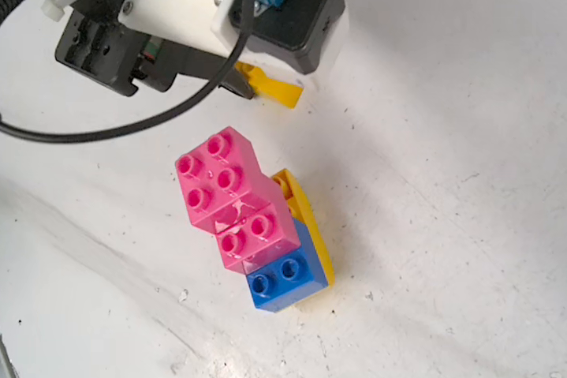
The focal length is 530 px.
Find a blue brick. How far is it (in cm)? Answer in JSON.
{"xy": [291, 277], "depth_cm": 24.0}
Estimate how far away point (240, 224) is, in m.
0.24
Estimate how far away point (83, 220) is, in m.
0.37
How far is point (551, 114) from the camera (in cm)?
23.9
